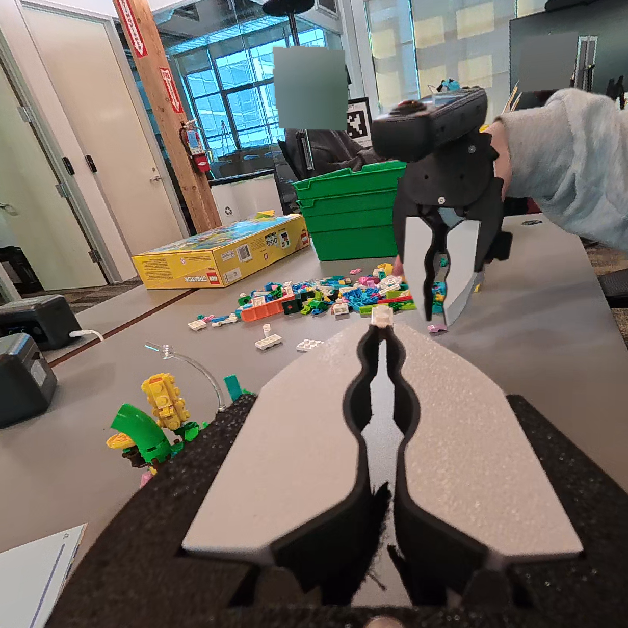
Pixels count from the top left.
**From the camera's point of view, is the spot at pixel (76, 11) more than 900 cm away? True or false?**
False.

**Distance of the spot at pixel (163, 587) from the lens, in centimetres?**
About 6 cm.

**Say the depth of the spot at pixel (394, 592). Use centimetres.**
About 16 cm.

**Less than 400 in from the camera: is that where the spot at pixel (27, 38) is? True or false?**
True.

